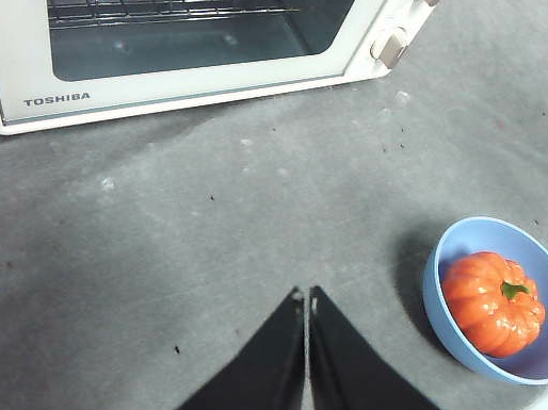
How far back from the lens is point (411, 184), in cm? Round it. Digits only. 48
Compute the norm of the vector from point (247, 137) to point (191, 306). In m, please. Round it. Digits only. 0.16
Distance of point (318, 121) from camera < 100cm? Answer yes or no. yes
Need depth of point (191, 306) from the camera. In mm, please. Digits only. 352
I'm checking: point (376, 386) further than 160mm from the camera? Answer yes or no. no
